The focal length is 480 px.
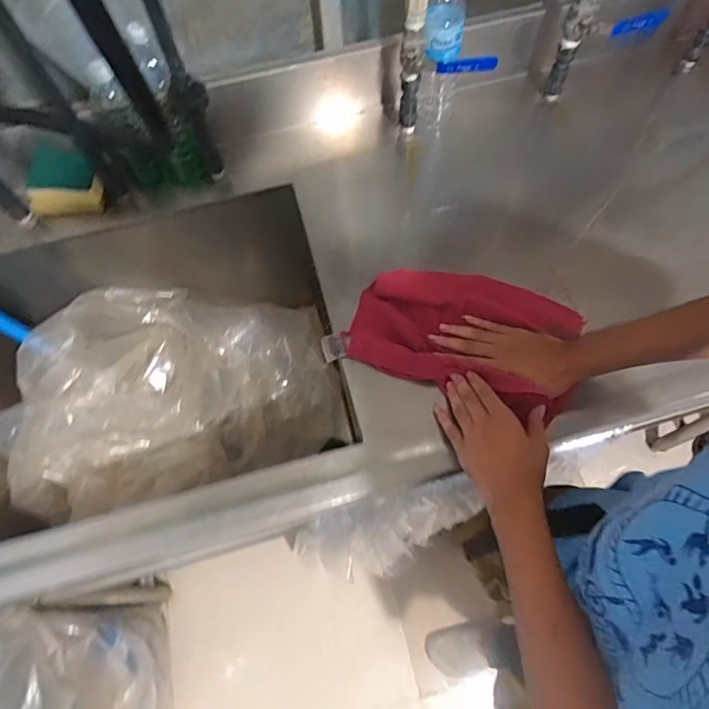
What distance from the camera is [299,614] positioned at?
4.259ft

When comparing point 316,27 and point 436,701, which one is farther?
point 436,701

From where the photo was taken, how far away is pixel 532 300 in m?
0.63

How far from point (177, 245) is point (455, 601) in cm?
110.8

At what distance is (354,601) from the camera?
50.88 inches

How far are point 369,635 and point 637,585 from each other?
1.09m

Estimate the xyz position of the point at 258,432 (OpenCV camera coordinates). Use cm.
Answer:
(-17.9, 14.6, 89.7)

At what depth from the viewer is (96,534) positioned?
0.53 metres

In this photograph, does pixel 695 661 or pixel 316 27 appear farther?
pixel 316 27

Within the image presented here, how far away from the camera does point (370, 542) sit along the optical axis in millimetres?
887

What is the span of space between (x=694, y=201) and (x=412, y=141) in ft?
2.43

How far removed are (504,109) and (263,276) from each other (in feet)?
1.77

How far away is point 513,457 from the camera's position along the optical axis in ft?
1.55

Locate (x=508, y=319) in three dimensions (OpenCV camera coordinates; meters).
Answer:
(0.199, -0.045, 0.619)

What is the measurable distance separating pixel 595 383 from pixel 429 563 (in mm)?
842

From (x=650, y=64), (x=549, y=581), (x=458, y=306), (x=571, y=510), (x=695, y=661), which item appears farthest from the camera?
(x=650, y=64)

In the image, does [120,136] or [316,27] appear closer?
[120,136]

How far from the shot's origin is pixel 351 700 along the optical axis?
1198mm

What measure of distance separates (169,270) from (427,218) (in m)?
0.50

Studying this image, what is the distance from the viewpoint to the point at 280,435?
2.934ft

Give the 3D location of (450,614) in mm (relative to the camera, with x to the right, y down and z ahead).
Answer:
(253, 685, 1262)

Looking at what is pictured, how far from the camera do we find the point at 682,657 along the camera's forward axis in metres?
0.27

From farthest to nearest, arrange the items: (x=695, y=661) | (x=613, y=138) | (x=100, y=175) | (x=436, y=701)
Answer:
(x=436, y=701), (x=613, y=138), (x=100, y=175), (x=695, y=661)
